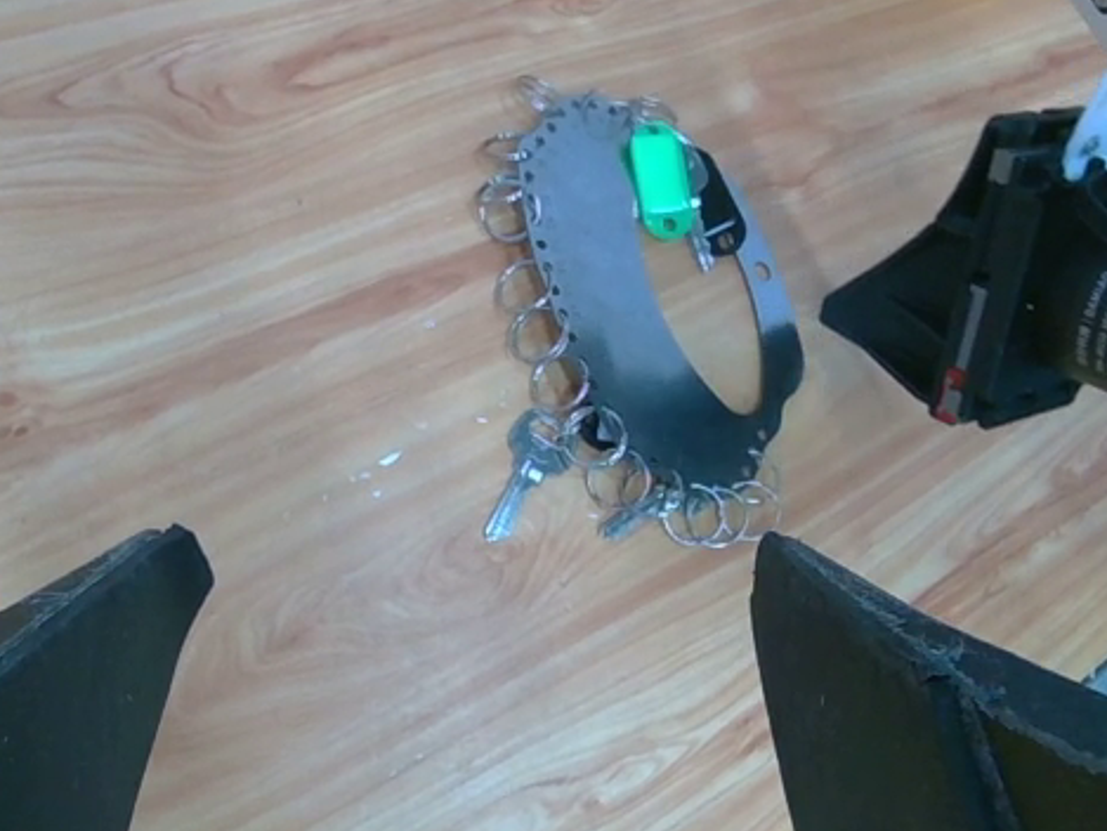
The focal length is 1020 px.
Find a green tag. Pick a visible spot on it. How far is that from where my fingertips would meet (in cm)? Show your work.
Where the fingertips would meet: at (464, 551), depth ≈ 14.9 cm
Green tag: at (666, 204), depth ≈ 41.3 cm
Forward = object depth − fingertip depth = 41.3 − 14.9 = 26.4 cm
Right of the fingertips ≈ 7.9 cm
Down from the fingertips ≈ -10.9 cm
Total distance = √(forward² + right² + down²) = √(26.4² + 7.9² + (-10.9)²) = 29.6 cm
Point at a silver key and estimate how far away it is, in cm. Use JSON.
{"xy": [541, 456], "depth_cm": 37.4}
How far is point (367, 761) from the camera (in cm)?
32.7
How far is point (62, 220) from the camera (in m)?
0.340
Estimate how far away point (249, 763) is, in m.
0.315
